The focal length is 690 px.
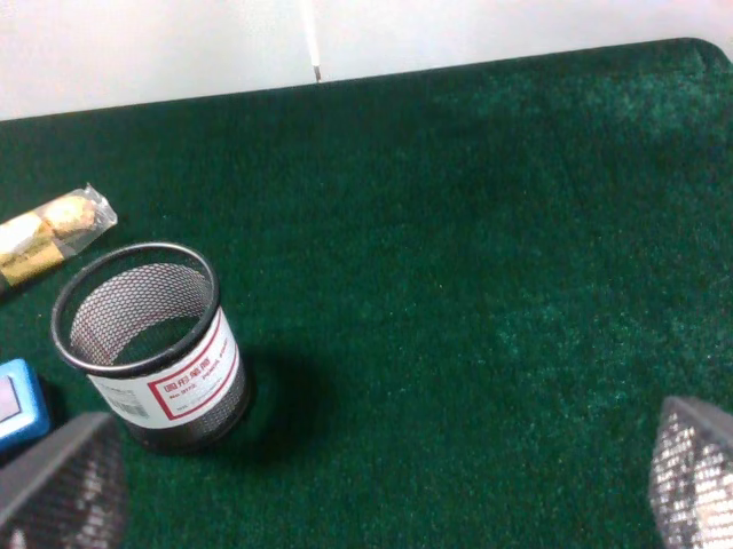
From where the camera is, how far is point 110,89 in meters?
0.67

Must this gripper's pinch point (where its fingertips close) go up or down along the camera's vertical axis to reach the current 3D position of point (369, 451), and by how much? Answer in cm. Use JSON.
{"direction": "down", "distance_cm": 7.1}

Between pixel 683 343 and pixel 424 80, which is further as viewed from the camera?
pixel 424 80

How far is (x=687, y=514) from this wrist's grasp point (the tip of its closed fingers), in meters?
0.05

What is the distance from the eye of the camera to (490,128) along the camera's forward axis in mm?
600

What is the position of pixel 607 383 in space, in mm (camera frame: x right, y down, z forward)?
(148, 64, 423)

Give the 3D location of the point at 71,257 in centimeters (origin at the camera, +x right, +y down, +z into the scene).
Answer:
(-22.7, -1.6, 54.0)

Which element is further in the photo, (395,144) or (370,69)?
(370,69)

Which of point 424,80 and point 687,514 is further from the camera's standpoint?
point 424,80

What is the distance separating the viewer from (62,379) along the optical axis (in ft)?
1.53

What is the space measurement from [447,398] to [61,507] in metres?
0.34

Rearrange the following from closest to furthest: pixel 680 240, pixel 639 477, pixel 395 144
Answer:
pixel 639 477 < pixel 680 240 < pixel 395 144

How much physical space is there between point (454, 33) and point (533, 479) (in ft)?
1.43

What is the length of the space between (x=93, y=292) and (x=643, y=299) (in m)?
0.35

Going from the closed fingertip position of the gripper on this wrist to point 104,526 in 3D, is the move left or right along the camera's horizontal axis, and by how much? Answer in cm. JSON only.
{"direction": "left", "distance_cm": 4.8}

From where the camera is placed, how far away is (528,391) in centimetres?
42.5

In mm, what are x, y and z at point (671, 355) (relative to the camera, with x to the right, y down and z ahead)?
(190, 47, 432)

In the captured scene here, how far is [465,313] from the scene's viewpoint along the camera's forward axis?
468 mm

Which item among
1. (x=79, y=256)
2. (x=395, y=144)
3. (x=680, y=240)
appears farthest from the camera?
(x=395, y=144)

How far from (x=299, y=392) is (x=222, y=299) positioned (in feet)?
0.34

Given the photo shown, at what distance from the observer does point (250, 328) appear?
47.8cm

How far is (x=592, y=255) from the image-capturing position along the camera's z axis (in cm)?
49.2

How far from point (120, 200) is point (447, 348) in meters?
0.31

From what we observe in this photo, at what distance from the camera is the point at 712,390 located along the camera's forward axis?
1.355ft

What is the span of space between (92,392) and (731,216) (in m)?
0.46

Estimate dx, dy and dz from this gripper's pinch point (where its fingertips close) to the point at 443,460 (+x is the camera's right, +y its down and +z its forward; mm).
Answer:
(41, 75, 281)

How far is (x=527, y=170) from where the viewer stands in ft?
1.83
